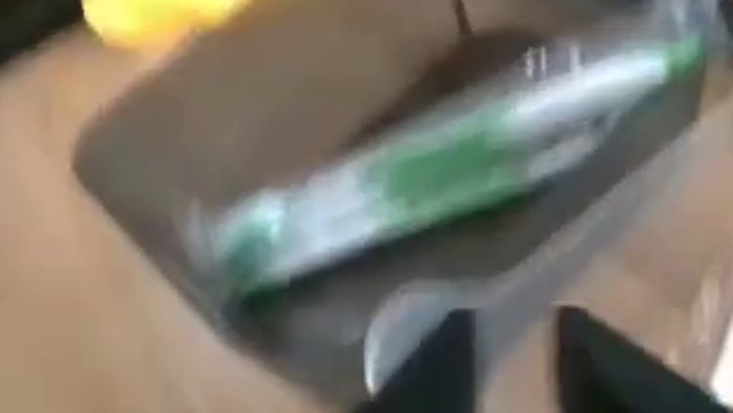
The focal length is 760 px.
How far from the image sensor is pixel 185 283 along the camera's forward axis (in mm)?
321

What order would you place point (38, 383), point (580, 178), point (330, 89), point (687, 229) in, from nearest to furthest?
point (687, 229) < point (580, 178) < point (38, 383) < point (330, 89)

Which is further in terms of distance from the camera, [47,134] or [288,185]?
[47,134]

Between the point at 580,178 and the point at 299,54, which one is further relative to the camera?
the point at 299,54

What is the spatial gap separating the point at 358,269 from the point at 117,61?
0.223 m

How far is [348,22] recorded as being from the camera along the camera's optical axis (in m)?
0.389

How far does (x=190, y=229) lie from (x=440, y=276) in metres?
0.120

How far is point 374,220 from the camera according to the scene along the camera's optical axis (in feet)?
0.926

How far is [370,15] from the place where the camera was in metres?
0.387

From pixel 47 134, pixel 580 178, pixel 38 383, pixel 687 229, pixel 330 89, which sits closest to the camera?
pixel 687 229

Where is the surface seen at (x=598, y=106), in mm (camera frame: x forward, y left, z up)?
(229, -73, 31)

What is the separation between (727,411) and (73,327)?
0.990ft

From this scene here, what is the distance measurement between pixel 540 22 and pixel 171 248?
0.192 meters

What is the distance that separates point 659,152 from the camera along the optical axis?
276mm

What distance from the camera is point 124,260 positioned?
0.340m

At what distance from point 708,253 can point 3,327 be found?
288 millimetres

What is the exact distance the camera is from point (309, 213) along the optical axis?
11.15 inches

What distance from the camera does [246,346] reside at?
0.291 metres

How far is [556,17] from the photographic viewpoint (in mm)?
338

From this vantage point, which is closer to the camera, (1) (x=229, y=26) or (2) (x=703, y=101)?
(2) (x=703, y=101)

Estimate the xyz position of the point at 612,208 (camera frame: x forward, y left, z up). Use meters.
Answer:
(0.270, -0.091, -0.001)

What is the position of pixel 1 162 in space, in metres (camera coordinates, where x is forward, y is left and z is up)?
(0.416, 0.188, 0.023)

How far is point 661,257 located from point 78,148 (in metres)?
0.292
